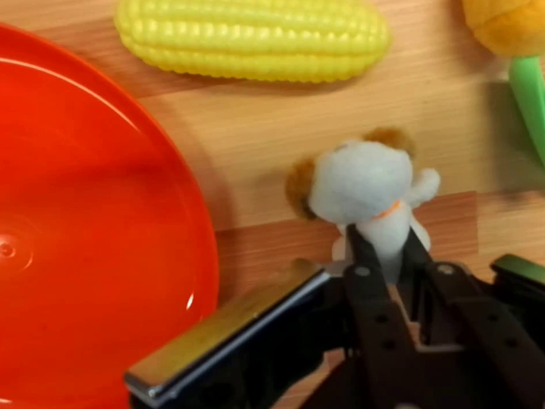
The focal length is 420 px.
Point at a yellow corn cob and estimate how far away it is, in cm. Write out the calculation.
Position in the image: (299, 41)
Edges: (122, 41), (390, 41)
Apparent size = 390 - 122 = 268 px
Physical size ≈ 9.1 cm
Depth = focal length * physical size / apparent size = 420 * 9.1 / 268 = 14.3 cm
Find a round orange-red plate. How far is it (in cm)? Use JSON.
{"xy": [81, 272], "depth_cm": 18.7}
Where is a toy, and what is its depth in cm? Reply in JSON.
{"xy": [350, 186], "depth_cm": 14.4}
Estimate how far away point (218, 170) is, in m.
0.175
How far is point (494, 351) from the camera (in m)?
0.087
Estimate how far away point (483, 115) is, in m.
0.170
